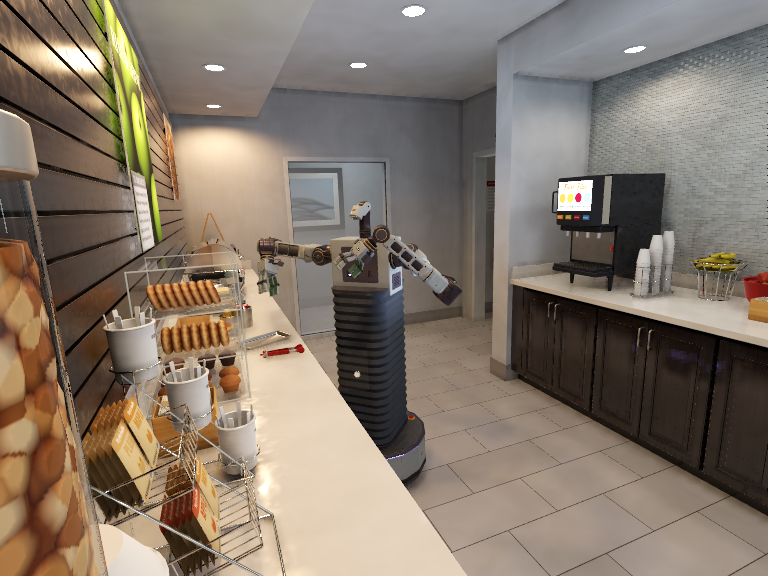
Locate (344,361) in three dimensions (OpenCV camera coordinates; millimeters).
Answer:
(-213, 396, 2244)

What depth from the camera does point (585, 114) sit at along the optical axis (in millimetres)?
3514

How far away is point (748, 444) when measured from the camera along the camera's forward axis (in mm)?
2024

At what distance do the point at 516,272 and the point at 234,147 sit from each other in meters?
3.106

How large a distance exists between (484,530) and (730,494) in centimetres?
135.5

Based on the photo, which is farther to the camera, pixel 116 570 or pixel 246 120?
pixel 246 120

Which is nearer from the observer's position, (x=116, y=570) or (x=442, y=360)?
(x=116, y=570)

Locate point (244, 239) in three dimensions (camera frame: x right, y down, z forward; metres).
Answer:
(-1.520, -0.528, 4.542)

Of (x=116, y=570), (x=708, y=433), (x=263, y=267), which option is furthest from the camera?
(x=708, y=433)

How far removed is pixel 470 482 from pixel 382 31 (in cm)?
310.7

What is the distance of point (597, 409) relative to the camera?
2.842 m

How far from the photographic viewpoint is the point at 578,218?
2875 mm

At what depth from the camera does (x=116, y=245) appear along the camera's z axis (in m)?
1.228

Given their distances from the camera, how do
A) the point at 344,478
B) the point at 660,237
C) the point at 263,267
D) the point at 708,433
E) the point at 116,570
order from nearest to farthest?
the point at 116,570 < the point at 344,478 < the point at 263,267 < the point at 708,433 < the point at 660,237

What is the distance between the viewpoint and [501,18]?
2.907 metres

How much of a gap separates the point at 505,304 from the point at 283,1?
2.667 m

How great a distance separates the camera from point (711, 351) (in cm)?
213.3

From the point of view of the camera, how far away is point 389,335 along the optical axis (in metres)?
2.212

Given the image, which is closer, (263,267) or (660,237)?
(263,267)

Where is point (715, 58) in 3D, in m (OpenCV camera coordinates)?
(2.107, -1.459, 2.649)

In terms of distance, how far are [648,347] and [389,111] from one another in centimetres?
377.4

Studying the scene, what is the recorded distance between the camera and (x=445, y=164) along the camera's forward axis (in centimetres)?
530.1

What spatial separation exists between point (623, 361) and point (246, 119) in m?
4.067
